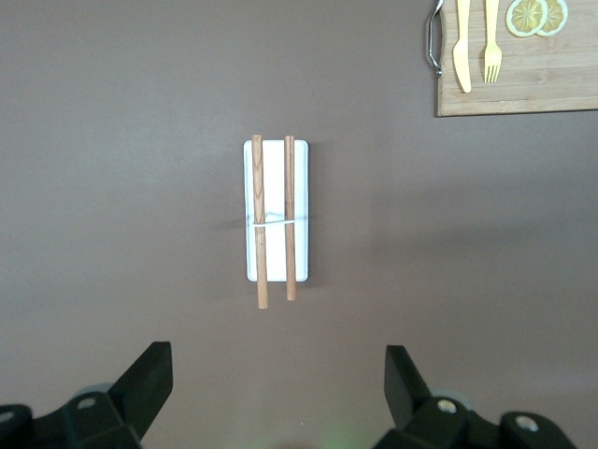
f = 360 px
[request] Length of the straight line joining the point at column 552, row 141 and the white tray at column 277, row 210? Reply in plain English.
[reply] Close to 0.476 metres.
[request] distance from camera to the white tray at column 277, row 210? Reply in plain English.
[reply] Close to 0.600 metres.
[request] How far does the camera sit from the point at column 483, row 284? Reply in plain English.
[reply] 0.644 metres.
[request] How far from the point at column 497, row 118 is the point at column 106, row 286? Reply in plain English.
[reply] Roughly 0.736 metres in a straight line.
